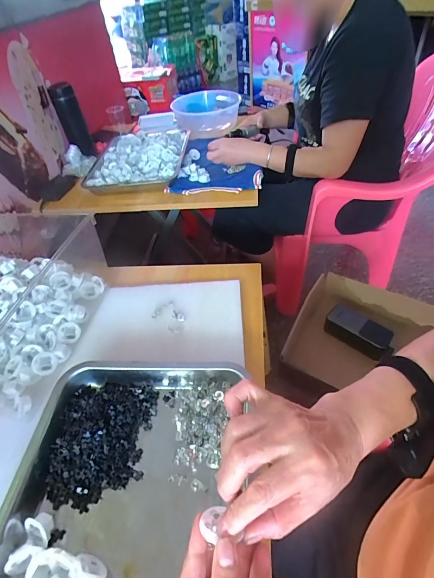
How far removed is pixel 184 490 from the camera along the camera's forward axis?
377mm

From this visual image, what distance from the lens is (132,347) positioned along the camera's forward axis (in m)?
0.53

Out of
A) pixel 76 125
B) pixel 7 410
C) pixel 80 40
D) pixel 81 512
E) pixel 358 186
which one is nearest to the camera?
pixel 81 512

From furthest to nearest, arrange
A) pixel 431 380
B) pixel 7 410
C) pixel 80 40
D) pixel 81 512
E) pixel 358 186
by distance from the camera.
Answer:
pixel 80 40 > pixel 358 186 > pixel 7 410 > pixel 81 512 > pixel 431 380

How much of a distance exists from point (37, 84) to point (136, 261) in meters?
0.85

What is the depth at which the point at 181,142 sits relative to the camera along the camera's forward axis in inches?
40.35

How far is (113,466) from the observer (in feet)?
1.29

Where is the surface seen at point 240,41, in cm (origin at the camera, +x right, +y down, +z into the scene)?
(16.0, -171.7, 222.1)

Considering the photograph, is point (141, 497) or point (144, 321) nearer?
point (141, 497)

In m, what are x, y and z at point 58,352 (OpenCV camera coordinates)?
(-0.254, 0.101, 0.512)

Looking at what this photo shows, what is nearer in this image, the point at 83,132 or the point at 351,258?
the point at 83,132

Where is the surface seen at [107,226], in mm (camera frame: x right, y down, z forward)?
(-503, -284, 1466)

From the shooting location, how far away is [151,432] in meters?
0.43

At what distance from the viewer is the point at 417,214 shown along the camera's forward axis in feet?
4.95

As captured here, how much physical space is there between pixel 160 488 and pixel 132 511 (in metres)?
0.04

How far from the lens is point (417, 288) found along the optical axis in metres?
1.24

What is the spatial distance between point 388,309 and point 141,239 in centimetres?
112.5

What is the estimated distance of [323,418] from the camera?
0.29m

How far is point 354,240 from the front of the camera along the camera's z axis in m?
1.00

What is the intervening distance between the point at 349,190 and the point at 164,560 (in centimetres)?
82.9

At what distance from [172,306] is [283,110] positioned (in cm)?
81.8

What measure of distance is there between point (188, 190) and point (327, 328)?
51.7 cm

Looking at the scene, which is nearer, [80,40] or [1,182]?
[1,182]
